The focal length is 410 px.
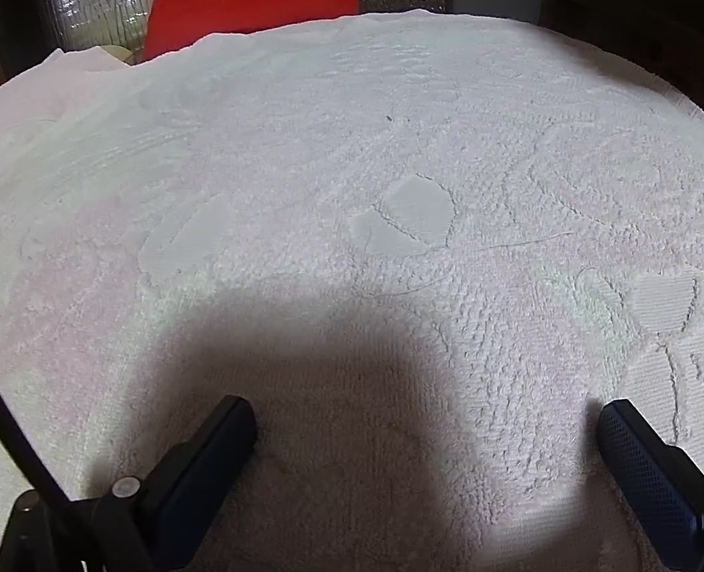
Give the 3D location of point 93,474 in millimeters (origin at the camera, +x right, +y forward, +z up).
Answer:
(-86, 103, -59)

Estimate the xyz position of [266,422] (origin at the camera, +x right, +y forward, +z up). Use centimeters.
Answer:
(-2.5, 11.2, -3.9)

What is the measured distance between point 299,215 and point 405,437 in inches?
4.09

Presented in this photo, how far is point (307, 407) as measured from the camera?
0.374 ft

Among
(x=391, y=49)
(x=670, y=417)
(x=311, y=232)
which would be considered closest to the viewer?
(x=670, y=417)

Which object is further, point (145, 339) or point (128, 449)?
point (145, 339)

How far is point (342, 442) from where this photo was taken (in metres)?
0.105

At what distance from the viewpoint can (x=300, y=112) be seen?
0.242 meters

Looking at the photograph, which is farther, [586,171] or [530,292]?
[586,171]

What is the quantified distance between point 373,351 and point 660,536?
0.308ft

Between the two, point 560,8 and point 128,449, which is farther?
point 560,8

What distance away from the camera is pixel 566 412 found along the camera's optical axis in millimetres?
99

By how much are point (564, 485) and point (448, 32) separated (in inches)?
16.36

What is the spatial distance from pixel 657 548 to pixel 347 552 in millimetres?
72

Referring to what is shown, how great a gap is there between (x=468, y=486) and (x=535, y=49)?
380mm

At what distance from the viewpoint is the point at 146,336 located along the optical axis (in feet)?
0.455

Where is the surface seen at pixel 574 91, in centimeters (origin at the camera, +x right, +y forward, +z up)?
(15.4, 23.9, 14.1)

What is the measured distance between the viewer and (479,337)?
0.396 feet

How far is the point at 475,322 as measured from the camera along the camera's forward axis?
0.125 metres

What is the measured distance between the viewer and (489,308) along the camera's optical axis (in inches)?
5.01

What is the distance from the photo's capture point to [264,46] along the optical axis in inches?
15.61

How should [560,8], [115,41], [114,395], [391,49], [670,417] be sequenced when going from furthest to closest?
1. [115,41]
2. [560,8]
3. [391,49]
4. [114,395]
5. [670,417]

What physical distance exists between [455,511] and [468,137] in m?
0.178
